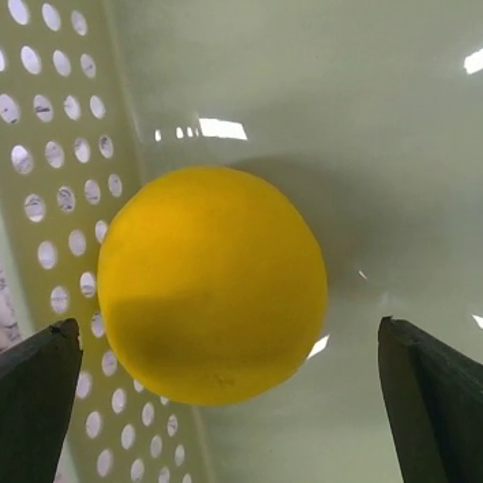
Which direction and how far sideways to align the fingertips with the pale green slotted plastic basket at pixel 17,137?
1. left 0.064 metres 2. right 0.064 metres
1
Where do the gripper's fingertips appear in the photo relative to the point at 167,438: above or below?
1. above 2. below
1
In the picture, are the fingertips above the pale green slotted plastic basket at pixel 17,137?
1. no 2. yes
1
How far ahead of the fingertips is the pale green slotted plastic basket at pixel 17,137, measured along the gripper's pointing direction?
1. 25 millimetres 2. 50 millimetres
2
